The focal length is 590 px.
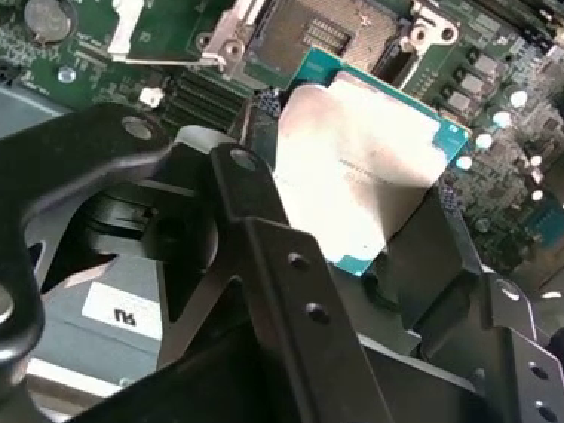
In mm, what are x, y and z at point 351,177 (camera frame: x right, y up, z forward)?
(17, 9, 148)

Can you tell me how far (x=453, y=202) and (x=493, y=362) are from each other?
2.37 inches

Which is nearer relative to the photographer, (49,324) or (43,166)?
(43,166)

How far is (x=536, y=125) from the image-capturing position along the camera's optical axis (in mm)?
285

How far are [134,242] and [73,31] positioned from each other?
0.641ft

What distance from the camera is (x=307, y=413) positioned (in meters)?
0.064

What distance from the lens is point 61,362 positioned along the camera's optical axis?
0.616 ft

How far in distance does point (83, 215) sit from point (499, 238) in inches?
10.73

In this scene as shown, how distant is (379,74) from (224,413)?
0.226 metres

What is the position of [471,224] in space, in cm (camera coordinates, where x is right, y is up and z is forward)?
(10.5, -0.7, 32.1)

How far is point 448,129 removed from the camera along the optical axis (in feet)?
0.465

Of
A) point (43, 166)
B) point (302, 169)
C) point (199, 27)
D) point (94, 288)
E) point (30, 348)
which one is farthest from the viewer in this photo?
point (199, 27)

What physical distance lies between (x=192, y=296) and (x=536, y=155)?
0.239m

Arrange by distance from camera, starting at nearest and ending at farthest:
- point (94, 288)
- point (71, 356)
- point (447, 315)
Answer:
point (447, 315), point (71, 356), point (94, 288)

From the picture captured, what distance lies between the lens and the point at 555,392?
0.291 feet

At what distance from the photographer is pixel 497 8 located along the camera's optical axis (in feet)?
0.825

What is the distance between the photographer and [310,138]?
0.141 metres

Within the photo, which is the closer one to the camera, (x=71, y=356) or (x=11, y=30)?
(x=71, y=356)

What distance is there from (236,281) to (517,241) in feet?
0.894

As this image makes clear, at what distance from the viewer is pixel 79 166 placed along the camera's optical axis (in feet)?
0.295

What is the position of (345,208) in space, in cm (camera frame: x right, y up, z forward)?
(1.7, 0.1, 15.3)

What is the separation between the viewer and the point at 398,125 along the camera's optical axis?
0.459ft
